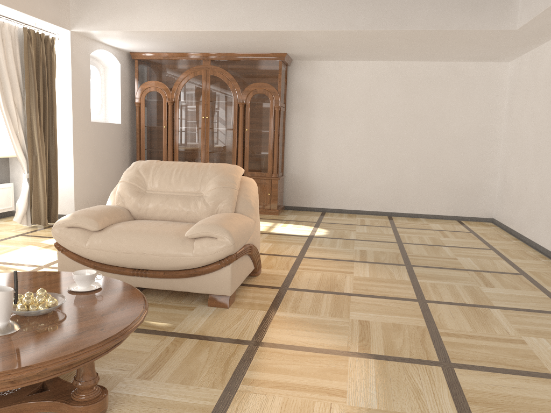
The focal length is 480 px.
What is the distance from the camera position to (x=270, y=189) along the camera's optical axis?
6968 mm

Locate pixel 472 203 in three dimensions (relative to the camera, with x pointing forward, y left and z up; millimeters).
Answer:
(7078, -2917, 44)

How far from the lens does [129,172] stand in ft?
12.5

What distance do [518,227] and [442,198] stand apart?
54.2 inches

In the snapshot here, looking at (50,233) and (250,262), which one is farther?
(50,233)

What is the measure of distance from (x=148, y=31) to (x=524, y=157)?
4801 millimetres

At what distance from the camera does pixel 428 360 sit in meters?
2.48

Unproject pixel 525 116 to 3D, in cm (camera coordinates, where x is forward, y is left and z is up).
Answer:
(595, -312, 112)

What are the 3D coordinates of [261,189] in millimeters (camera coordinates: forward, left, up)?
(7001, 201, 249)

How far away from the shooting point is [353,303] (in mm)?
3305

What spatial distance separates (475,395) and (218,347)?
1.27 metres

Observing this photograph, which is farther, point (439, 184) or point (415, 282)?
point (439, 184)

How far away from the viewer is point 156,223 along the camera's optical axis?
11.2ft

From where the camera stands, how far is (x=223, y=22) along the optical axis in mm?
5385

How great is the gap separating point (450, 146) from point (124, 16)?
15.6 ft

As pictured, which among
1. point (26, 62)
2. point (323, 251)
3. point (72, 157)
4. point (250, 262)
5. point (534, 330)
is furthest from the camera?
point (72, 157)

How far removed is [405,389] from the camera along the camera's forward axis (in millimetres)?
2175

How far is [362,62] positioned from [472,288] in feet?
14.3

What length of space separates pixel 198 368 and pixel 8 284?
97cm

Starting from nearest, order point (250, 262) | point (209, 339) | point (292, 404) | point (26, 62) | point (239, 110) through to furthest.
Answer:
point (292, 404) → point (209, 339) → point (250, 262) → point (26, 62) → point (239, 110)

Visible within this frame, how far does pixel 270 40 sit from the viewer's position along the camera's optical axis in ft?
19.1

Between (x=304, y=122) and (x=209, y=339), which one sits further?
(x=304, y=122)

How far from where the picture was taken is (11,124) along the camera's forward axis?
509 centimetres
